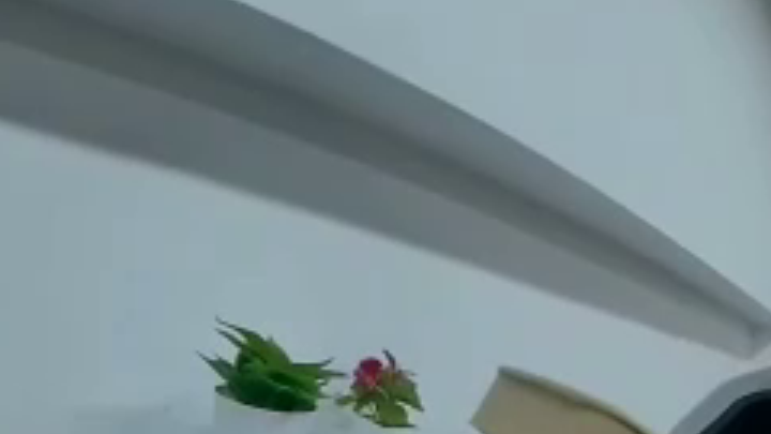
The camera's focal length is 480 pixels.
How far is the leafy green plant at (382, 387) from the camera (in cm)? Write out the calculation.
Physical size ≈ 10.8 cm
Opposite edges: (354, 372), (421, 409)
Size in pixels = sqrt((421 - 354)^2 + (409 - 372)^2) = 77 px
Distance = focal length * physical size / size in pixels = 480 * 10.8 / 77 = 67.3 cm
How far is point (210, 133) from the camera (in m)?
0.622
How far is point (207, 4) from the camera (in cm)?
48.1
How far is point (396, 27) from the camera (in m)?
0.563
